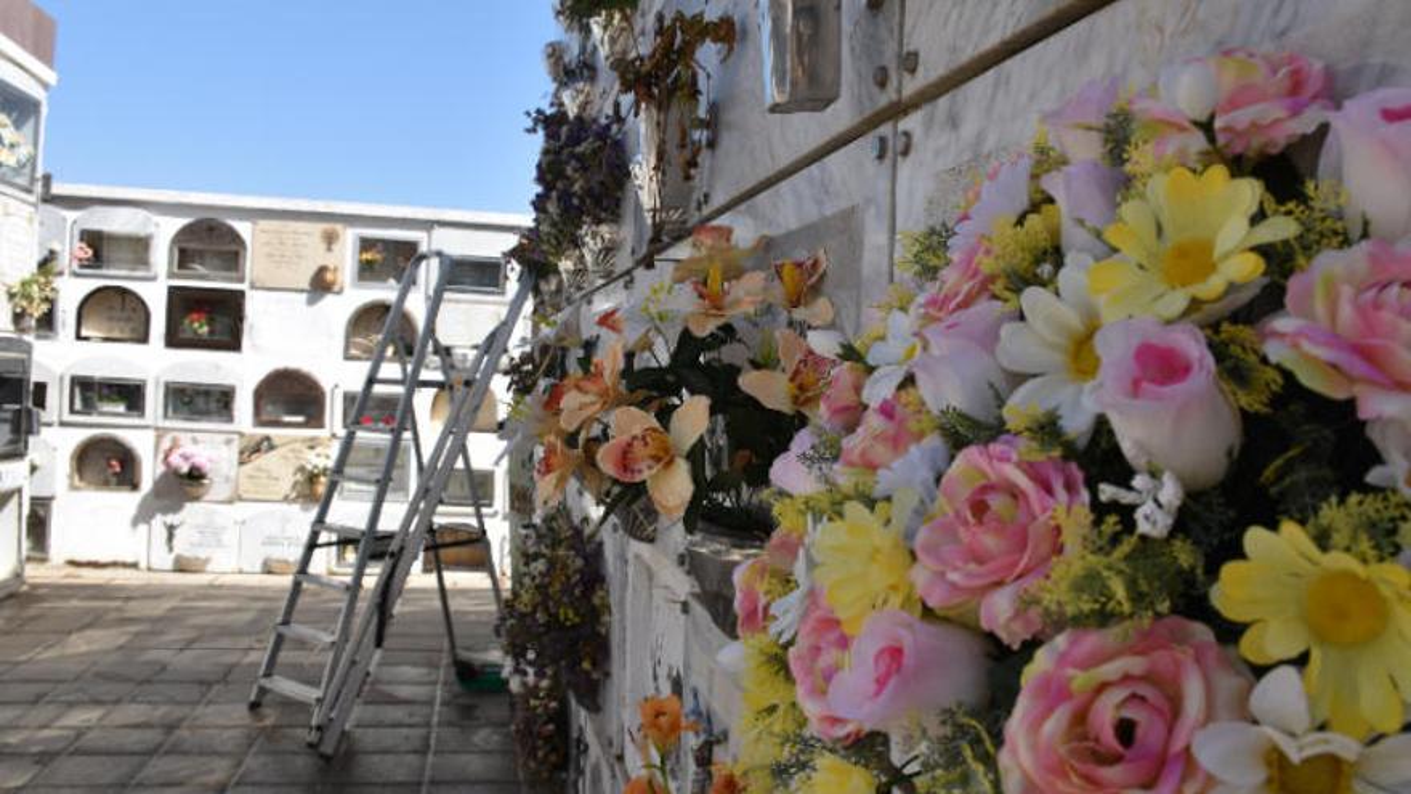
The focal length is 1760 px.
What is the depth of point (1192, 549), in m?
1.606
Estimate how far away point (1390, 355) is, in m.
1.579
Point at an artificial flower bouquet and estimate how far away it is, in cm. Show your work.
Position in the image: (688, 390)
Endpoints: (541, 509), (823, 271)
Size in the image = sqrt((823 - 541)^2 + (509 - 271)^2) = 369 px
Real size ≈ 45.0 cm
Depth = focal length * real size / size in the image = 1760 * 45.0 / 369 = 214.6 cm
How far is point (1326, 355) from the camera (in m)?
1.585
